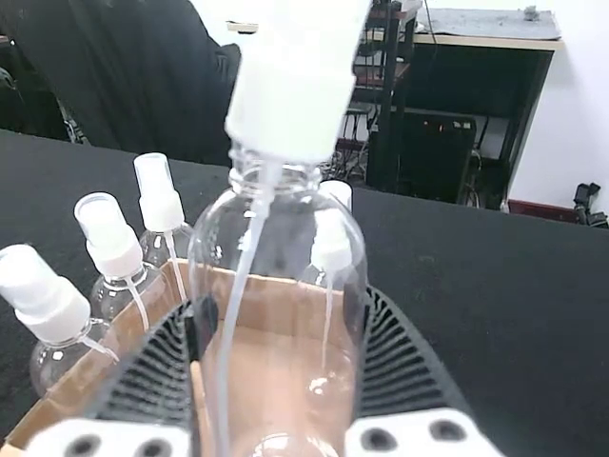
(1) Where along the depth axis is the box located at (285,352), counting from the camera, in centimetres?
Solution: 11.0
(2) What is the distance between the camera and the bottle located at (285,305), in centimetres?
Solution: 10.5
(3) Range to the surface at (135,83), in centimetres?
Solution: 79.1
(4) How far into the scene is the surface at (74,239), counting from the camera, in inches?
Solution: 15.7
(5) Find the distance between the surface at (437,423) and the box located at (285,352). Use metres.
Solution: 0.043
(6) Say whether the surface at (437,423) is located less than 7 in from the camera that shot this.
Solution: Yes
